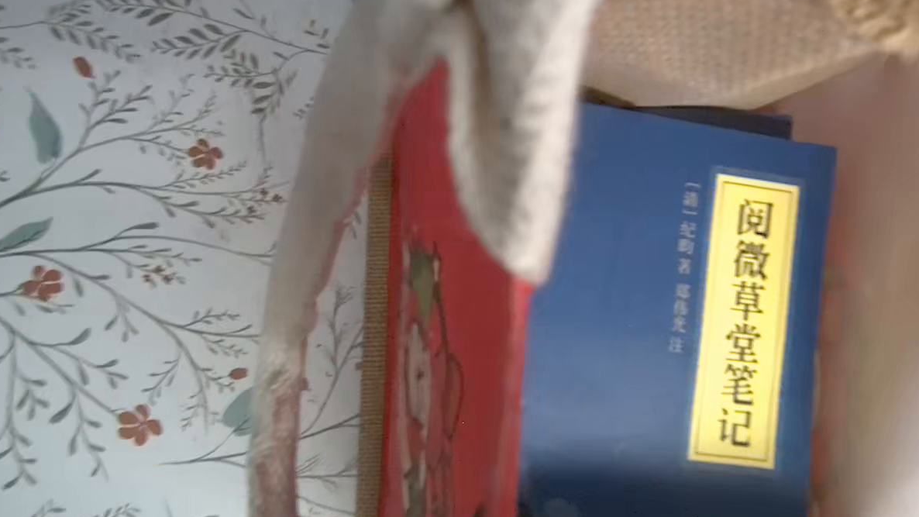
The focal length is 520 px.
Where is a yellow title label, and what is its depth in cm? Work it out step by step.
Position in the image: (755, 207)
Opposite edges: (701, 317), (787, 325)
Size in the image = sqrt((787 - 701)^2 + (325 - 317)^2) = 86 px
Physical size: about 2.9 cm
Distance from the camera = focal length * physical size / size in the image = 520 * 2.9 / 86 = 17.5 cm
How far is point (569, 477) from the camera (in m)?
0.160
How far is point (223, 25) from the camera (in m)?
0.258
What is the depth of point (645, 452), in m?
0.162
